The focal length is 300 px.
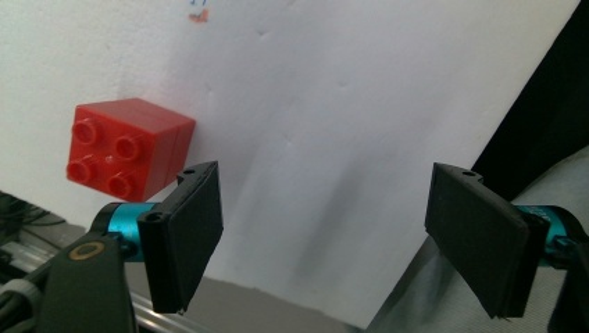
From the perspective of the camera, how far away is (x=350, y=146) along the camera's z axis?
0.460ft

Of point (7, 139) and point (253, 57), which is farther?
point (7, 139)

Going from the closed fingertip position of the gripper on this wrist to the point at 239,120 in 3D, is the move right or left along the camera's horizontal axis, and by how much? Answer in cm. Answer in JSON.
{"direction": "left", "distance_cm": 3.5}

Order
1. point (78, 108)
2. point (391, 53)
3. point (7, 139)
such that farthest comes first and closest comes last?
1. point (7, 139)
2. point (391, 53)
3. point (78, 108)

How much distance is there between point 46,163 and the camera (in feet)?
0.513

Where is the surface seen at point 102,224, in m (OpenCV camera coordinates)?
(-0.049, 0.015, 0.076)

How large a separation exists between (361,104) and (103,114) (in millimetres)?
103

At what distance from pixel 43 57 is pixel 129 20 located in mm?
48

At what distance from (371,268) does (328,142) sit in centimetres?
7.1

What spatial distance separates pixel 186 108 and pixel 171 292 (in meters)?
0.095

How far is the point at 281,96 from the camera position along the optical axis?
0.136 meters

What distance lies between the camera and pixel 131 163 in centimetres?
11.1

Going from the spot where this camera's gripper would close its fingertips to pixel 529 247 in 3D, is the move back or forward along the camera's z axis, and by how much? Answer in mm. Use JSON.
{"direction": "back", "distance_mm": 50}

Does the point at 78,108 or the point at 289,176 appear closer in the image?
the point at 78,108

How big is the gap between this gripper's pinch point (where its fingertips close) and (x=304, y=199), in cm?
3.7

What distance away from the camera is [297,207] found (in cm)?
15.1

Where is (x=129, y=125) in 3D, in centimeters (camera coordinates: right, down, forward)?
(-5.9, -1.5, 10.7)

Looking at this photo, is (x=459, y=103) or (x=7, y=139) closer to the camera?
(x=459, y=103)

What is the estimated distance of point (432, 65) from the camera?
0.128 m

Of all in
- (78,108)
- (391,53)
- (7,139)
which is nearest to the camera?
(78,108)

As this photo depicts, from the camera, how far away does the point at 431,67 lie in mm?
128

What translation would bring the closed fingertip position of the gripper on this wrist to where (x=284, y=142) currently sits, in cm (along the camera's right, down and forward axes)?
(-1.5, -1.9, 2.9)

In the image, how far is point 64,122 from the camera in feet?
0.489

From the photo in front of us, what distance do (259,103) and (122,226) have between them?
81mm

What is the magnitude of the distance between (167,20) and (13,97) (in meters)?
0.090

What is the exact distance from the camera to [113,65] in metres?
0.139

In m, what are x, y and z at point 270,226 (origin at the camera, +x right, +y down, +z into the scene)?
(-0.013, 0.031, 0.155)
